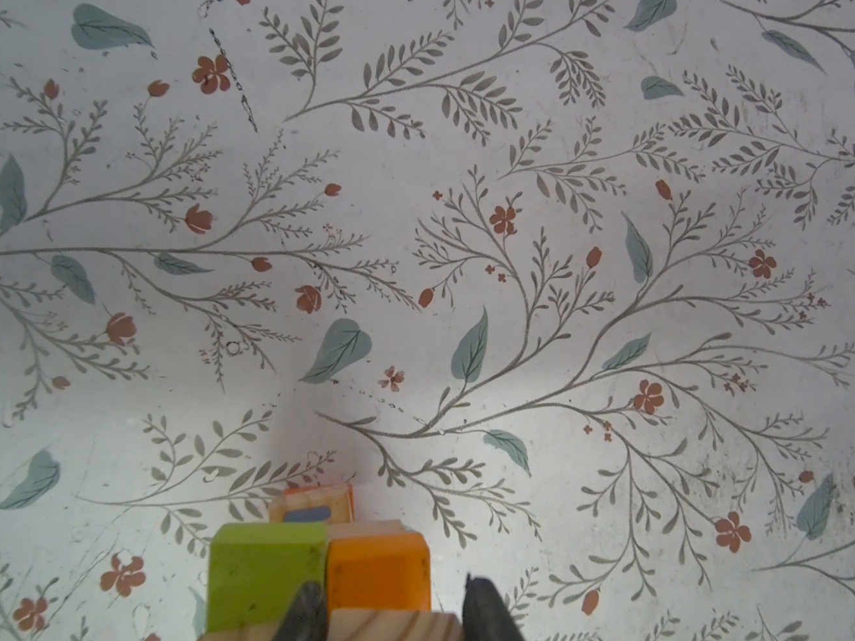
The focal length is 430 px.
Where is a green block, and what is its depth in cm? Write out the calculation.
Pixel: (265, 556)
Edge pixels: (209, 577), (323, 576)
Size in pixels = sqrt((323 - 209)^2 + (577 - 576)^2) = 114 px
Actual size: about 2.9 cm
Distance from the camera = focal length * actual size / size in pixels = 430 * 2.9 / 114 = 10.9 cm
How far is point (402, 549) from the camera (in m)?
0.12
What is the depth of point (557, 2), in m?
0.21
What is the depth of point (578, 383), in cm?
20.7
